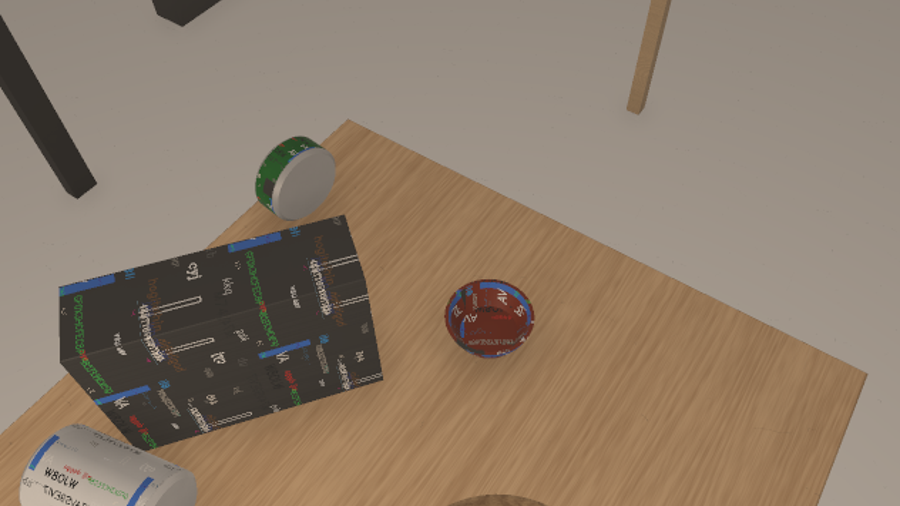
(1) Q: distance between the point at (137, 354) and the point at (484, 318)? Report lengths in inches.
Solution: 12.3
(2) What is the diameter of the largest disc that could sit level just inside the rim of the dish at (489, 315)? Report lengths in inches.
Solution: 3.0
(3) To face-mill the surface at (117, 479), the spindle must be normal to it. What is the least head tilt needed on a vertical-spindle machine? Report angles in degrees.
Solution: 7
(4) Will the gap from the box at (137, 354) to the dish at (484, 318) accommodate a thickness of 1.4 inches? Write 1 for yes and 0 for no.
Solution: 1
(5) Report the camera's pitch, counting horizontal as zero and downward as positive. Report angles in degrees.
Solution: 53
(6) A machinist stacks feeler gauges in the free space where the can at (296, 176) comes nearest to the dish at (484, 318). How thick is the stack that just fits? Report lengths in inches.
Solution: 7.7
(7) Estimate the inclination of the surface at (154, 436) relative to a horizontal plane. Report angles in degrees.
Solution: 90
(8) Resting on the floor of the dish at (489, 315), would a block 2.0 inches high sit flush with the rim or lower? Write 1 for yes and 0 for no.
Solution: 0
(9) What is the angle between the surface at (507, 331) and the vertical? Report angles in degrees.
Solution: 90
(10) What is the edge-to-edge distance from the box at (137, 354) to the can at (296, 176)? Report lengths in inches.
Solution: 5.1
